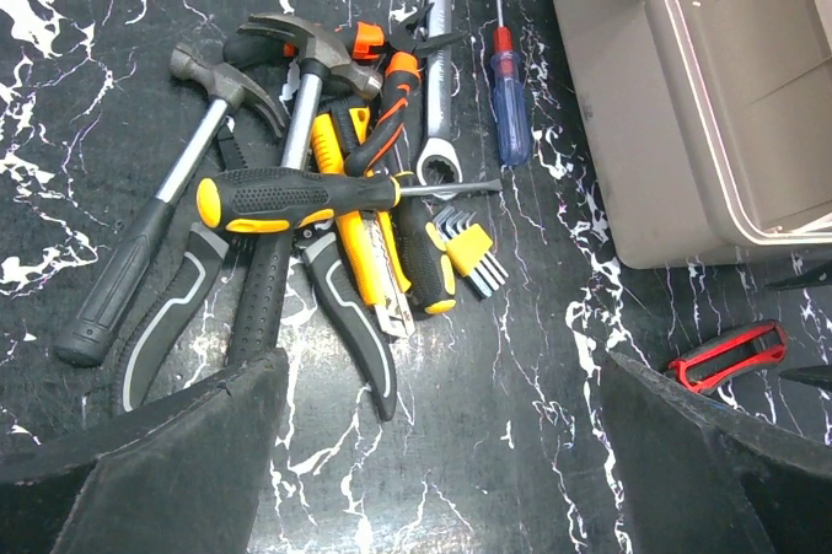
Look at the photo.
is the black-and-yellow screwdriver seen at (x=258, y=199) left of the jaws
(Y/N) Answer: Y
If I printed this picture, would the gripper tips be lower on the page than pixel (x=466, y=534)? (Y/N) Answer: N
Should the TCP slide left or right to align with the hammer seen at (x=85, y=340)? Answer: left
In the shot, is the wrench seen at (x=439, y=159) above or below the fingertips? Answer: above
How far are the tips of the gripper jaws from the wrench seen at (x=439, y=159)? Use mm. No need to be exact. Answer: approximately 210 mm
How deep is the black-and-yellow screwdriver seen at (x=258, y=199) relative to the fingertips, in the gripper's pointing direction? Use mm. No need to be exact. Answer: approximately 97 mm
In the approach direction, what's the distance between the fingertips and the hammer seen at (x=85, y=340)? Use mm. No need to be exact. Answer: approximately 47 mm
